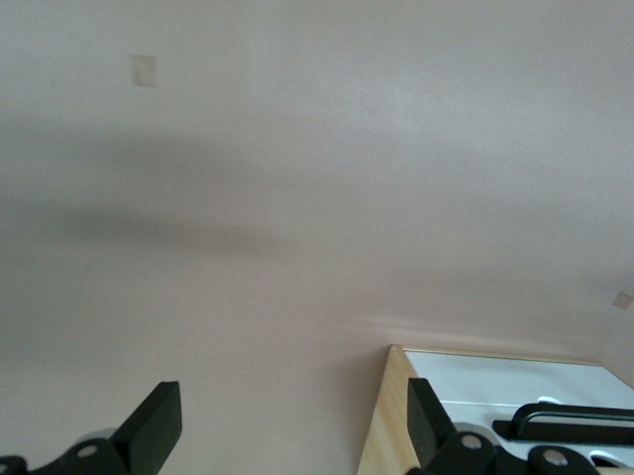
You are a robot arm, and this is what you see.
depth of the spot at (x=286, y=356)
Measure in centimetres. 51.7 centimetres
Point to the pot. The camera can't see the pot from here.
